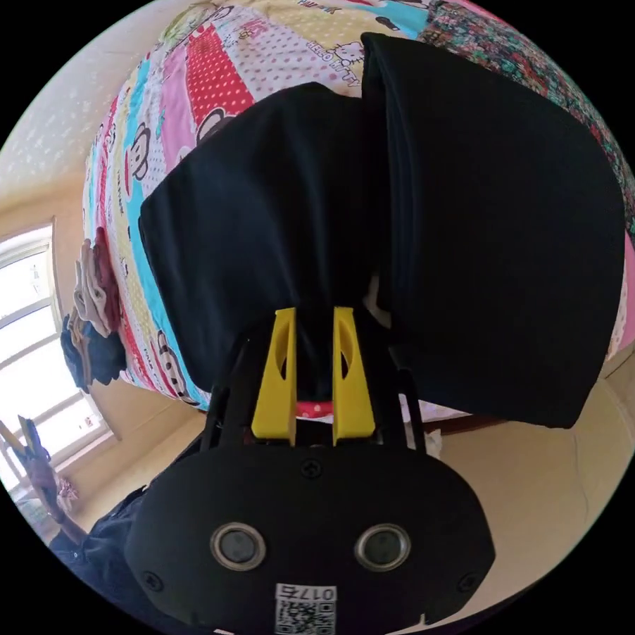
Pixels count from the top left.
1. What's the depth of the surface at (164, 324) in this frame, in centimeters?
36 centimeters
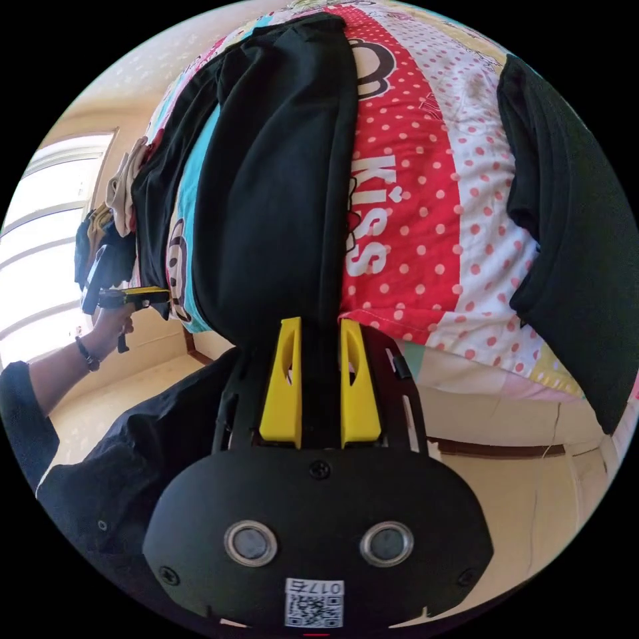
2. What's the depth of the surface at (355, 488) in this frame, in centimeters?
4 centimeters
